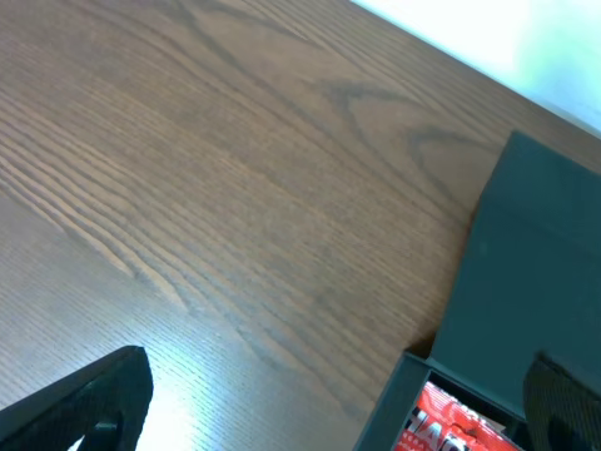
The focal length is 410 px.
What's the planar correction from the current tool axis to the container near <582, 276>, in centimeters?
Move the gripper 22.4 cm to the right and 12.9 cm down.
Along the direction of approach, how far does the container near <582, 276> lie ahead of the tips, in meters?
0.238 m ahead.
